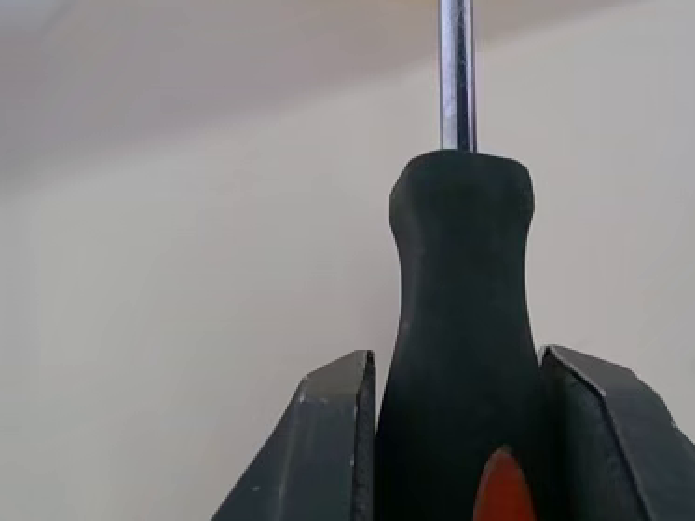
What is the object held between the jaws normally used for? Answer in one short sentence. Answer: It is normally used to tighten or loosen screws.
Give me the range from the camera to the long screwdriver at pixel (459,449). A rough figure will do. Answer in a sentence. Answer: Its depth is about 0.07 m.
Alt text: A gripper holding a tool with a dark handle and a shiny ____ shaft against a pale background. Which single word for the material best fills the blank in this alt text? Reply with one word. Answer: Metal
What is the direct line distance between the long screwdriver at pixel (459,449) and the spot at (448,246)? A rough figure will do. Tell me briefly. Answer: About 0.03 m.
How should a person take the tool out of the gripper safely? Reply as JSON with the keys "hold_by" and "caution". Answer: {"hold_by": "handle", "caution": "Support the tool before the jaws open, and keep fingers clear of the jaws and the tip."}
